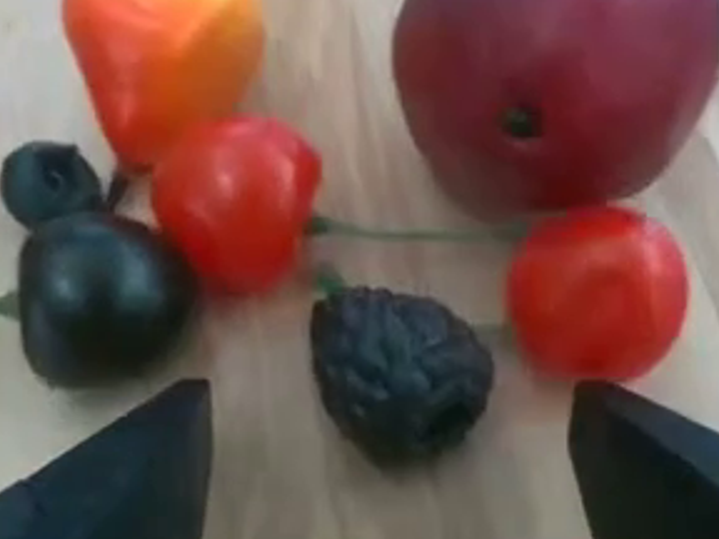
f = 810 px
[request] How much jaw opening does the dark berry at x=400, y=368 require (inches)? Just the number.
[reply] 1.0
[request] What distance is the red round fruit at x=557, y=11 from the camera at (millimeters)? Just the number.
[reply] 106
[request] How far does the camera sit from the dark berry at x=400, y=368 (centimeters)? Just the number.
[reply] 10.6
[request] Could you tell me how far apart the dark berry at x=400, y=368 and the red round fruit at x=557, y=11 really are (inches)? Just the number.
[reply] 2.0
